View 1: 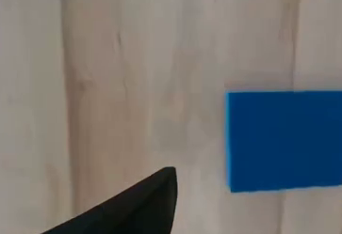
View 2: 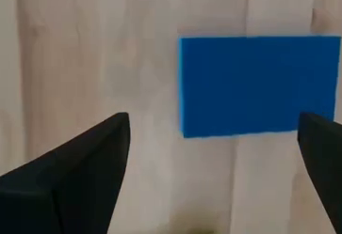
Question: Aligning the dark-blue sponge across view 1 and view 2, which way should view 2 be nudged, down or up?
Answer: Down.

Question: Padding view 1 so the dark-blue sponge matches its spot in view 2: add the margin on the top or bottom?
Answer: Bottom.

